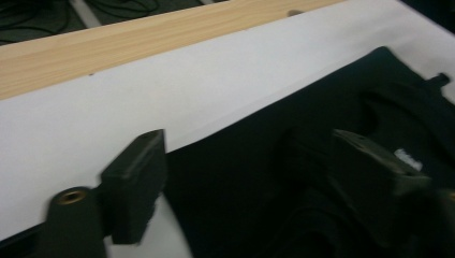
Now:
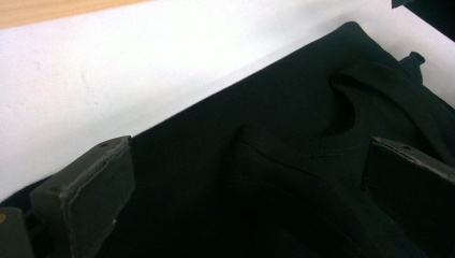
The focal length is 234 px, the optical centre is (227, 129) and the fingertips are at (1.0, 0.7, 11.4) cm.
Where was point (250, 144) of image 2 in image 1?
[297, 139]
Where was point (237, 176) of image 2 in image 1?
[288, 159]
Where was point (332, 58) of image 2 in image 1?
[364, 78]
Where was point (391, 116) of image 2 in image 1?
[412, 127]
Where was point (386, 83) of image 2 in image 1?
[408, 100]
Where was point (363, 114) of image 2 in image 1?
[386, 124]
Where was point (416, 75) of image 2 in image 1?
[438, 94]
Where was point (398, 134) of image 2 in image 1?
[414, 140]
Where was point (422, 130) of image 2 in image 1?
[437, 139]
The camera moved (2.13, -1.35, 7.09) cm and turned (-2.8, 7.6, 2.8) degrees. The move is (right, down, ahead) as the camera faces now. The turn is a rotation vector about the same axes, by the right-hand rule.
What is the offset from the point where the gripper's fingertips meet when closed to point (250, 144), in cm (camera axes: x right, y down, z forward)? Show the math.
Match in image 1: (297, 139)
Lens distortion: small
Without the rotation = (297, 139) rotated by (2.8, -7.6, -2.8) degrees = (264, 125)
Shift in y = 125 − 144 = -19 px
Pixels from centre = 125 − 129 = -4 px
Depth = (focal length × move down − pixels from centre × move ahead) / shift = (234 × (-1.35) − (-4) × 7.09) / (-19) = (-315.9 − (-28.36)) / (-19) = -287.54 / (-19) = 15.1 cm
Right of the camera = (x − centre x) × depth / focal length = (250 − 227) × 15.1 / 234 = 1.5 cm
Down from the camera = (y − centre y) × depth / focal length = (144 − 129) × 15.1 / 234 = 1.0 cm
From the fingertips = (right, down, depth) − fingertips = (1.5, 1.0, 15.1) − (1.0, 0.7, 11.4) = (0.5, 0.3, 3.7) cm
Would closing now pinch that exact spot? no
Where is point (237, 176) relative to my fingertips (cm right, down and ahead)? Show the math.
Match in image 1: (288, 159)
Lens distortion: small
Without the rotation = (288, 159) rotated by (2.8, -7.6, -2.8) degrees = (257, 145)
Shift in y = 145 − 176 = -31 px
Pixels from centre = 145 − 129 = 16 px
Depth = (focal length × move down − pixels from centre × move ahead) / shift = (234 × (-1.35) − 16 × 7.09) / (-31) = (-315.9 − 113.44) / (-31) = -429.34 / (-31) = 13.8 cm
Right of the camera = (x − centre x) × depth / focal length = (237 − 227) × 13.8 / 234 = 0.6 cm
Down from the camera = (y − centre y) × depth / focal length = (176 − 129) × 13.8 / 234 = 2.8 cm
From the fingertips = (right, down, depth) − fingertips = (0.6, 2.8, 13.8) − (1.0, 0.7, 11.4) = (-0.4, 2.1, 2.4) cm
Would closing now pinch that exact spot? no
